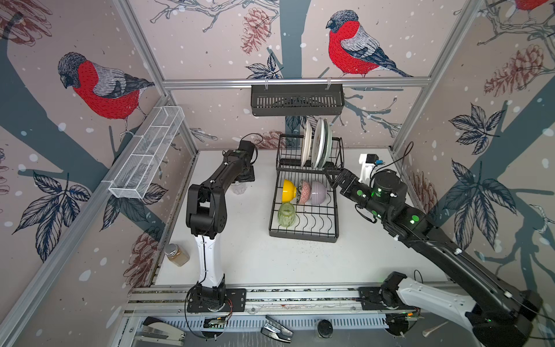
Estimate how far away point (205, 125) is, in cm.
113.7
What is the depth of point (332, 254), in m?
0.856
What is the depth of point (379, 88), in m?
1.005
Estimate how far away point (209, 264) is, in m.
0.611
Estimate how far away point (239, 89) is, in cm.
100.7
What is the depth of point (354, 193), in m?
0.583
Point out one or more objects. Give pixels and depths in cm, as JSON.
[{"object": "cream white plate", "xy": [306, 143], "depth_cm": 75.8}, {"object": "white plate blue rim", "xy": [319, 145], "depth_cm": 74.6}, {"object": "pale green plate", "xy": [328, 134], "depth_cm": 75.4}, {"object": "white wire mesh shelf", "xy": [149, 149], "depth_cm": 80.8}]
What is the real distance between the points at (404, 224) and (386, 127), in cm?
83.0
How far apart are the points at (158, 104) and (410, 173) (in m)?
1.287
